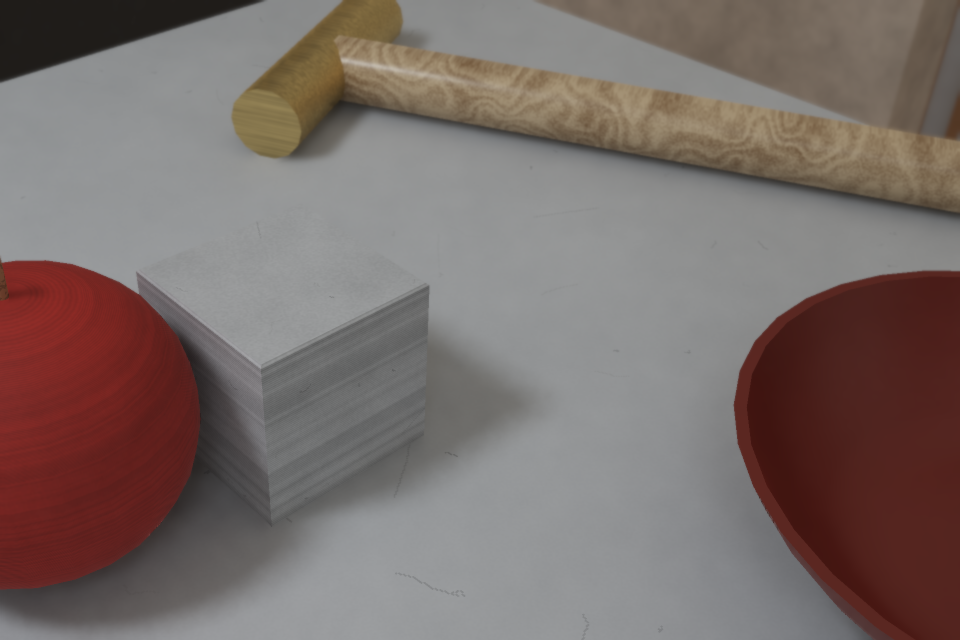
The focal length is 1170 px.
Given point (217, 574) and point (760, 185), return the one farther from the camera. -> Point (760, 185).
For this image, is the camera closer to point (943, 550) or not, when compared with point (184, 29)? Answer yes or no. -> Yes.
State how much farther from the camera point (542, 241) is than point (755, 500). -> About 94 millimeters.
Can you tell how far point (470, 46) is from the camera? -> About 516 millimeters.
